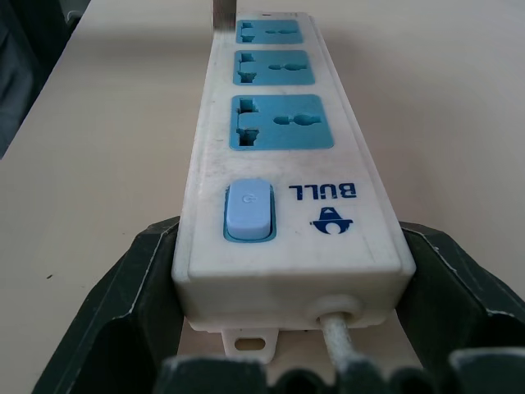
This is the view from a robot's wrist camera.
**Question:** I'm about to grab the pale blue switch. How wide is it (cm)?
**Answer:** 1.1 centimetres

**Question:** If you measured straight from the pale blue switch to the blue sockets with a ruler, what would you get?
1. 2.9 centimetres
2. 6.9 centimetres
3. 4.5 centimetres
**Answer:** 3

